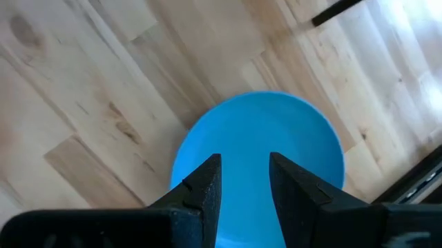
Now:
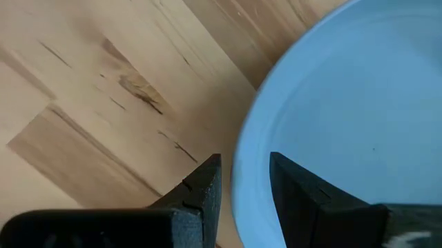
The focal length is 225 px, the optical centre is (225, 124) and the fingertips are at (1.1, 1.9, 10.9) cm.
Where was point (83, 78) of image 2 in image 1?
[95, 122]
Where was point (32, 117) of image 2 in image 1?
[61, 140]
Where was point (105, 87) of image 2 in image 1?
[106, 127]
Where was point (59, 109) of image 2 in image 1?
[79, 138]
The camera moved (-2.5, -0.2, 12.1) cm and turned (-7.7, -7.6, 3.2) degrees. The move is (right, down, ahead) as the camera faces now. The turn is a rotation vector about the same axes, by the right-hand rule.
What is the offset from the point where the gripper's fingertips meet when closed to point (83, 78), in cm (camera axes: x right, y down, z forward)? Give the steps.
Match in image 1: (95, 122)
Lens distortion: small
With the camera's turn undone = (95, 122) rotated by (7.7, 7.6, -3.2) degrees = (131, 99)
Parallax in x = 131 − 83 = 48 px
Pixels from centre = 131 − 225 = -94 px
Depth = (focal length × move right − pixels from centre × move ahead) ÷ parallax = (225 × (-2.5) − (-94) × 12.1) ÷ 48 = (-562.5 − (-1137.4)) ÷ 48 = 574.9 ÷ 48 = 12.0 cm
Right of the camera = (x − centre x) × depth ÷ focal length = (83 − 225) × 12.0 ÷ 225 = -7.6 cm
Down from the camera = (y − centre y) × depth ÷ focal length = (78 − 124) × 12.0 ÷ 225 = -2.5 cm
From the fingertips = (right, down, depth) − fingertips = (-7.6, -2.5, 12.0) − (1.1, 1.9, 10.9) = (-8.7, -4.4, 1.1) cm
Between the fingers? no
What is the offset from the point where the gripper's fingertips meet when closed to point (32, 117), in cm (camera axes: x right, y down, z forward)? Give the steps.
Match in image 1: (61, 140)
Lens distortion: small
With the camera's turn undone = (61, 140) rotated by (7.7, 7.6, -3.2) degrees = (103, 117)
Parallax in x = 103 − 32 = 71 px
Pixels from centre = 103 − 225 = -122 px
Depth = (focal length × move right − pixels from centre × move ahead) ÷ parallax = (225 × (-2.5) − (-122) × 12.1) ÷ 71 = (-562.5 − (-1476.2)) ÷ 71 = 913.7 ÷ 71 = 12.9 cm
Right of the camera = (x − centre x) × depth ÷ focal length = (32 − 225) × 12.9 ÷ 225 = -11.1 cm
Down from the camera = (y − centre y) × depth ÷ focal length = (117 − 124) × 12.9 ÷ 225 = -0.4 cm
From the fingertips = (right, down, depth) − fingertips = (-11.1, -0.4, 12.9) − (1.1, 1.9, 10.9) = (-12.2, -2.3, 2.0) cm
Between the fingers? no
